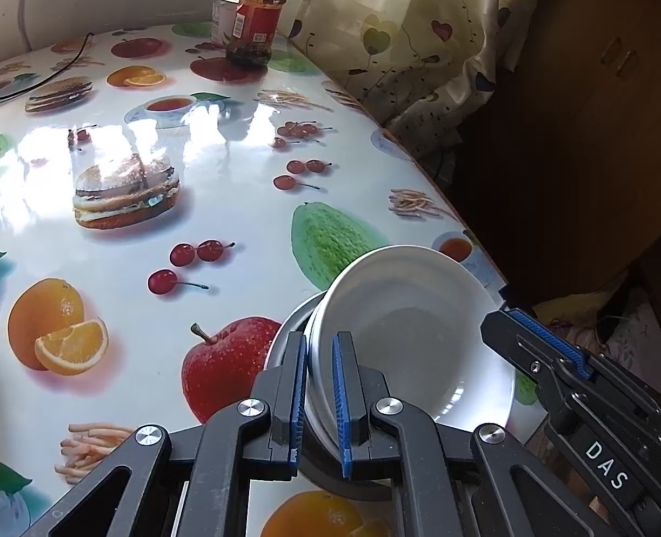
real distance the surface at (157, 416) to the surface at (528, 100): 104.9 centimetres.
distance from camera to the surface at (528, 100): 73.9 centimetres.
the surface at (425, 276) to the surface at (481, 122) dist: 93.2 centimetres.
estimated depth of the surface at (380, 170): 34.1 centimetres.
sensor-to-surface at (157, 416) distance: 16.0 centimetres.
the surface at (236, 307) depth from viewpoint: 21.4 centimetres.
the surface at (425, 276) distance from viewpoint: 16.5 centimetres.
